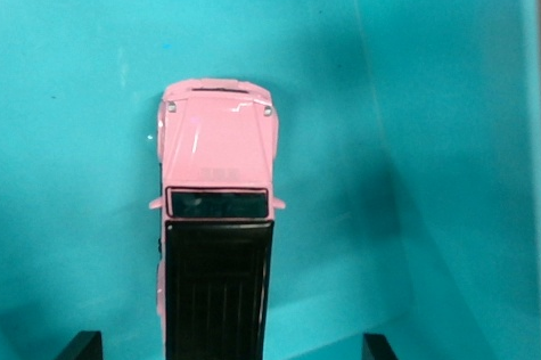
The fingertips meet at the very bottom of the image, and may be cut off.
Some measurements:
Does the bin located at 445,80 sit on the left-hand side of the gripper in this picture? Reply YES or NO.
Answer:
NO
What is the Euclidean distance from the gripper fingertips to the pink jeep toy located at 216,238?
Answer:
1.6 in away.
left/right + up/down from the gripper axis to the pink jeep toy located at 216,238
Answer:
It's 0.3 in left and 1.4 in up in the gripper's frame.
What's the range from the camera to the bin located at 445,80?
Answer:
I'd say 6.3 in.
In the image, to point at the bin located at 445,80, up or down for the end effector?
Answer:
Up from the camera's view.
